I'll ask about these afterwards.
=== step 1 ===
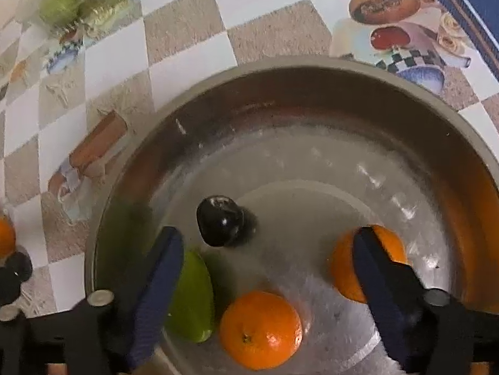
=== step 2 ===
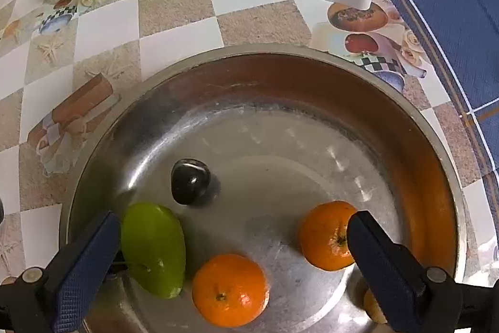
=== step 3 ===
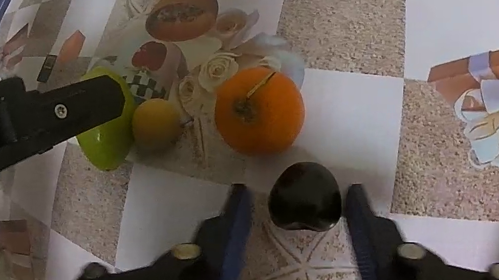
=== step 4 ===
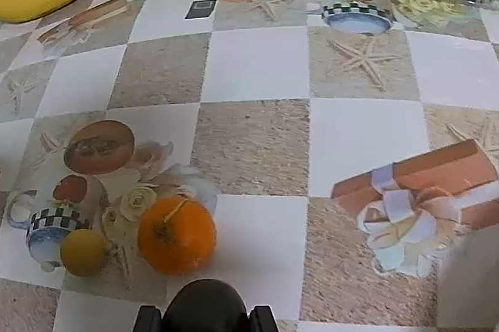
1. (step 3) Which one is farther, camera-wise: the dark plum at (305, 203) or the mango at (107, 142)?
the mango
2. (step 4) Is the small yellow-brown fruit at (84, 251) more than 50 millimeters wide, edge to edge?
no
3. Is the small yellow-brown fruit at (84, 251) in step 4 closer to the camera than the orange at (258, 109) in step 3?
no
